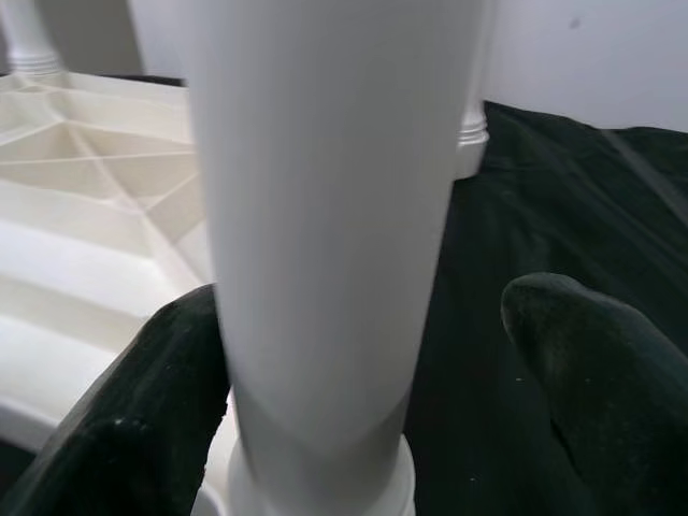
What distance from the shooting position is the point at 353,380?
0.213ft

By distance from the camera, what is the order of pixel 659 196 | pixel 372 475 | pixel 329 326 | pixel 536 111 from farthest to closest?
1. pixel 536 111
2. pixel 659 196
3. pixel 372 475
4. pixel 329 326

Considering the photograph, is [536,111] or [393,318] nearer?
[393,318]

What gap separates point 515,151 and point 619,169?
0.09 m

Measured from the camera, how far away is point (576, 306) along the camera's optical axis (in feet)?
0.25

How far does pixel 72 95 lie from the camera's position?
44.2 centimetres

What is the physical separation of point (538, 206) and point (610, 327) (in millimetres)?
275

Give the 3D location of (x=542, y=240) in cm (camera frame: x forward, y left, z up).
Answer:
(28.2, -13.2, 0.9)

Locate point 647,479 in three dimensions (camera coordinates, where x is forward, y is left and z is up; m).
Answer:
(0.058, -0.042, -0.031)

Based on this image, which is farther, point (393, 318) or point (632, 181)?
point (632, 181)

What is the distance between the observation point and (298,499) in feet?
0.26

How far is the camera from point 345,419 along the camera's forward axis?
0.07 meters

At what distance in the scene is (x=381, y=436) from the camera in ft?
0.25

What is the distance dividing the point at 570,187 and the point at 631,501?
13.14 inches

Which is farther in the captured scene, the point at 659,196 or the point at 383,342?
the point at 659,196

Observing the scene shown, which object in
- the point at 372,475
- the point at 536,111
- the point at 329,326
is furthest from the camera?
the point at 536,111

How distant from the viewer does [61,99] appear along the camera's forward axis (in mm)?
442

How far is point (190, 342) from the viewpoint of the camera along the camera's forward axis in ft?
0.22

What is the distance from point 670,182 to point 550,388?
37.4 centimetres

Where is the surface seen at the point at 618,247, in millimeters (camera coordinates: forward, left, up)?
(275, -178, 4)

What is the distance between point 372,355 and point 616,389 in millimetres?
36

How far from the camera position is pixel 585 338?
71 millimetres
